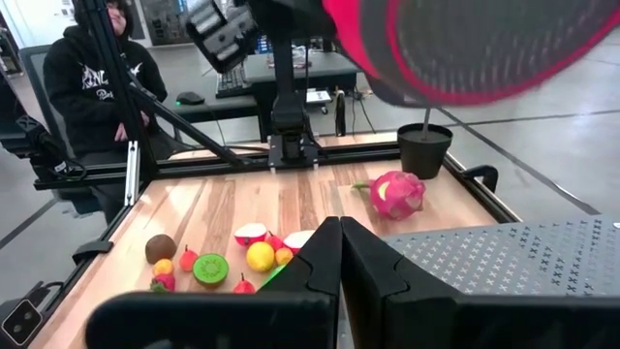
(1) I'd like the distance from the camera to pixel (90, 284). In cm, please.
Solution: 49.0 centimetres
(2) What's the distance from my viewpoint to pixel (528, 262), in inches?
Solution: 11.8 inches
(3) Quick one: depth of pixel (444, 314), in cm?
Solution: 3.8 centimetres
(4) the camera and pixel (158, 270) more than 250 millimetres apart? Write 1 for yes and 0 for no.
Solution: 1
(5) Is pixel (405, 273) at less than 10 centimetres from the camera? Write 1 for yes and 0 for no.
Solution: 1
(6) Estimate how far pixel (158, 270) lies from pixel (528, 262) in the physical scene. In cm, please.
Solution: 47.5 centimetres
